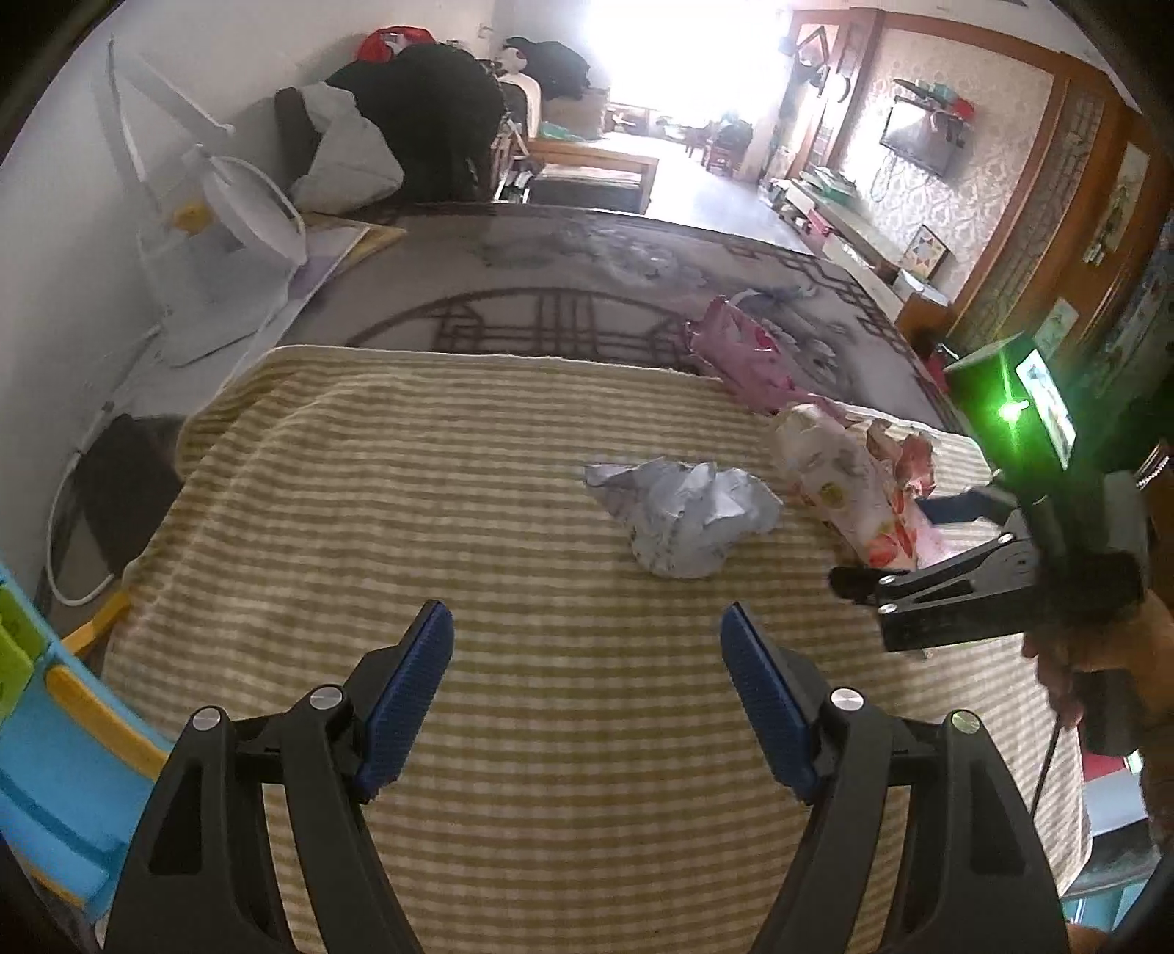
> I'm about to grab the crumpled grey-white paper ball @ [682, 514]. How wide is it? Use inches.
I'd put it at 2.2 inches.
> Guess the length of the crumpled grey-white paper ball @ [682, 514]. Use inches.
It's about 3.2 inches long.
